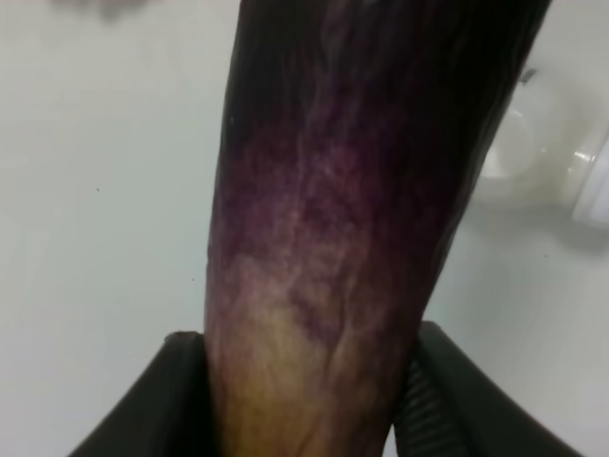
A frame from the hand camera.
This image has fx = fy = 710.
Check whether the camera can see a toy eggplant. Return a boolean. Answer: True
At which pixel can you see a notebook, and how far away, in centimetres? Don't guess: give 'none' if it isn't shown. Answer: none
